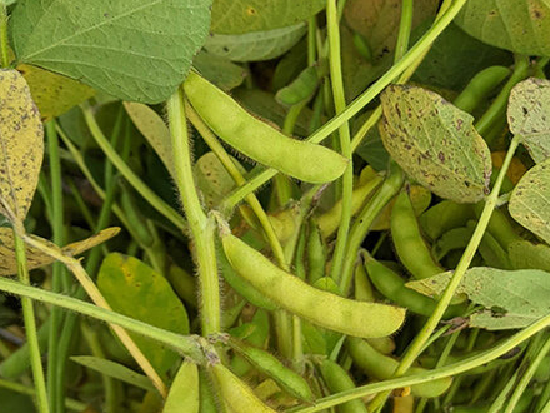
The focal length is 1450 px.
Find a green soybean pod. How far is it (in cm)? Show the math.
Pixel: (310, 295)
Edge pixels: (223, 249), (391, 333)
Size in pixels = √((391 − 223)² + (333 − 249)²) = 188 px
Physical size ≈ 5.5 cm
Distance = focal length × physical size / size in pixels = 1450 × 5.5 / 188 = 42.4 cm
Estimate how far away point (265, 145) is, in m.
0.407
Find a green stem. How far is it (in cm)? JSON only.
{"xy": [41, 398], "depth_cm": 44.1}
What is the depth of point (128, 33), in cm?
39.9
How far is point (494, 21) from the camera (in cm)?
48.1
